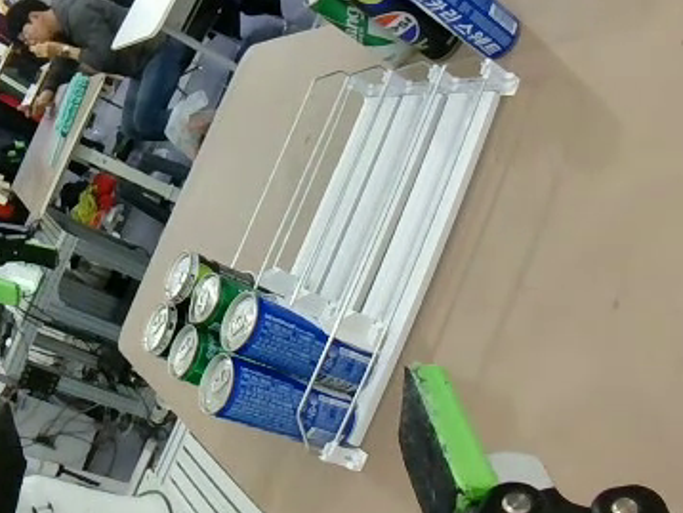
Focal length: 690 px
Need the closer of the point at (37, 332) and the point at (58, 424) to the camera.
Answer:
the point at (37, 332)
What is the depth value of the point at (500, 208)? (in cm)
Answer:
57.7 centimeters
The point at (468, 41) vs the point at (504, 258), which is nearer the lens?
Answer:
the point at (504, 258)
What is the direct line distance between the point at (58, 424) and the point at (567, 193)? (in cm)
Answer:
314.3 centimeters
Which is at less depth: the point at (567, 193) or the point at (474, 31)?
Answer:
the point at (567, 193)
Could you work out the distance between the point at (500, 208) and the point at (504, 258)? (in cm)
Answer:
4.8 centimeters
